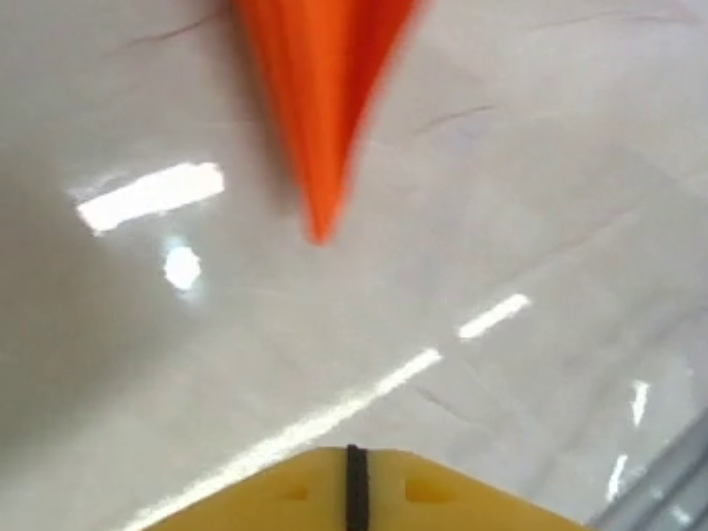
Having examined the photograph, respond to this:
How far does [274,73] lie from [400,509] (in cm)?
5.4

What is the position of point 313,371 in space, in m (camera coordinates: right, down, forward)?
(-0.006, 0.017, 0.130)

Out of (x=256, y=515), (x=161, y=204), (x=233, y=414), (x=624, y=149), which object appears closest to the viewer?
(x=256, y=515)

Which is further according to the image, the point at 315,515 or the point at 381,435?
the point at 381,435

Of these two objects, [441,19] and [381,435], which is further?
[381,435]

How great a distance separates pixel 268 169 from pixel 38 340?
36mm

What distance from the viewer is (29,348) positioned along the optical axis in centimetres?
9.5

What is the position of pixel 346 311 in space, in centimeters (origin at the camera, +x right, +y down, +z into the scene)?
(-0.1, 0.7, 13.0)

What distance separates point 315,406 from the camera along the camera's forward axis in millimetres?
133

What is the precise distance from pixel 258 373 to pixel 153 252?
29 mm

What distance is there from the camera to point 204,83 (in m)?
0.098

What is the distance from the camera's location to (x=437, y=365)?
0.152 meters

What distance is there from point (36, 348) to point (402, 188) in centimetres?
6.0

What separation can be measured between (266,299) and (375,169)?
0.026m

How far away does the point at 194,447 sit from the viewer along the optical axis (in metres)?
0.118

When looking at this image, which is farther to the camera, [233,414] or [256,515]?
[233,414]

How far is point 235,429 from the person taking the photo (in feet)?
0.401

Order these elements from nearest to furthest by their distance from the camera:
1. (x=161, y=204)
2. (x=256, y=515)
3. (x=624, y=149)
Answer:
(x=256, y=515)
(x=161, y=204)
(x=624, y=149)

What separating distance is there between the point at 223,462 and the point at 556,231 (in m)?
0.083

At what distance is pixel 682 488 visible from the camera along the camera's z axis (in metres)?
0.270

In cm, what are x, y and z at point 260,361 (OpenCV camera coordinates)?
(-1.4, 1.4, 12.1)

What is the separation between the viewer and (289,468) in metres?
0.085

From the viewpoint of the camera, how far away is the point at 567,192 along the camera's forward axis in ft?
0.535
